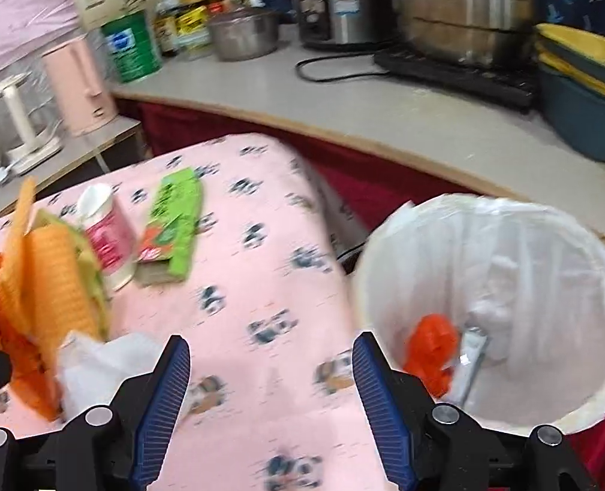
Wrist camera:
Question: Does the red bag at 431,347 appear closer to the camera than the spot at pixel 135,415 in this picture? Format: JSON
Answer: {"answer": false}

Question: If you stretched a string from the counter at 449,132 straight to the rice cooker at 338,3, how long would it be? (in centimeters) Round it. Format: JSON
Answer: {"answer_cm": 43}

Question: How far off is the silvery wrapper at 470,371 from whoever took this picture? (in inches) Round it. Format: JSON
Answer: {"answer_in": 16}

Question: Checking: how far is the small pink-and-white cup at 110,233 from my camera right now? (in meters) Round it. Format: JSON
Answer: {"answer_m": 0.32}

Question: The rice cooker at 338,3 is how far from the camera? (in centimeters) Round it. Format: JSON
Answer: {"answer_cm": 65}

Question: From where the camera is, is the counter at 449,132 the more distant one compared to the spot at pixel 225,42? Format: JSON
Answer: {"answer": false}

